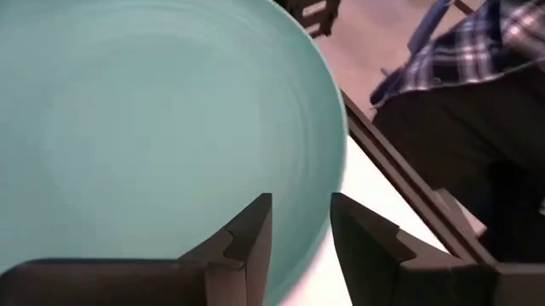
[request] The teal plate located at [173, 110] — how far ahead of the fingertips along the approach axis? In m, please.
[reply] 0.104 m
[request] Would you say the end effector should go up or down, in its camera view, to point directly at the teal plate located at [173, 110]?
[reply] Up
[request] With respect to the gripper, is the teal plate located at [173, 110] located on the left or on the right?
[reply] Left
